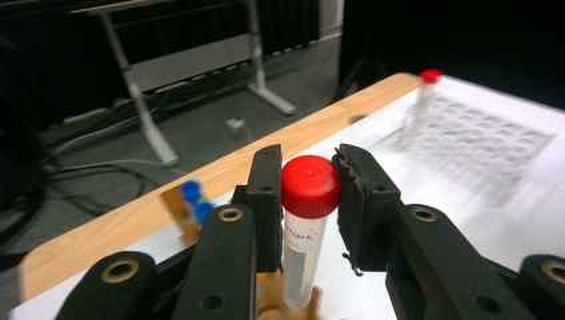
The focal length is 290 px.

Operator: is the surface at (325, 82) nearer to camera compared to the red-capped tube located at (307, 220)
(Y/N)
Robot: N
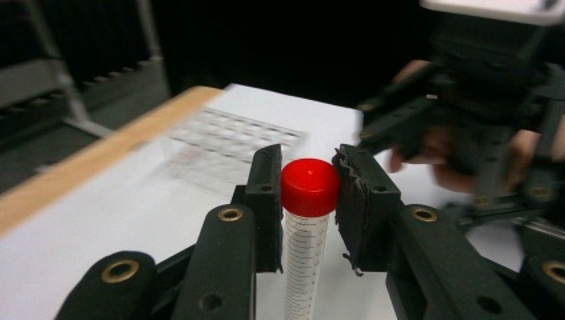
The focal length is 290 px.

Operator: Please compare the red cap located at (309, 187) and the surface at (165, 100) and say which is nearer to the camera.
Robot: the red cap located at (309, 187)
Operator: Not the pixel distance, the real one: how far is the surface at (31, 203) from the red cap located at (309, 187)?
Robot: about 0.43 m
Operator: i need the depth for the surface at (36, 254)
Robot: about 0.28 m
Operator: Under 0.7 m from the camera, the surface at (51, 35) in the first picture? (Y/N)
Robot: N
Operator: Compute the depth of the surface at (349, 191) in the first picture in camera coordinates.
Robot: about 0.08 m
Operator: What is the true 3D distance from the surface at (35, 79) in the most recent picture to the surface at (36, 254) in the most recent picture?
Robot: about 1.51 m
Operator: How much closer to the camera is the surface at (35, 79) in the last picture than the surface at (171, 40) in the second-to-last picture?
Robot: 0.40 m
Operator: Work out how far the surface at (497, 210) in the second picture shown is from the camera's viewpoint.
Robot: about 0.15 m
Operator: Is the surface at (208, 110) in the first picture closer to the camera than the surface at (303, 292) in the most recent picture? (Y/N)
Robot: N
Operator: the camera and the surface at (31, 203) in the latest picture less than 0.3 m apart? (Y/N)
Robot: N
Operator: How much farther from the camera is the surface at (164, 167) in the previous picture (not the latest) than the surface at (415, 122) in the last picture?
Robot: 1.23 m
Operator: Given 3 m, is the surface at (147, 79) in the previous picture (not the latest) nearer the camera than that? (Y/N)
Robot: Y
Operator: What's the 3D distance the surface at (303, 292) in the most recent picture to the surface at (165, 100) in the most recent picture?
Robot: about 1.98 m
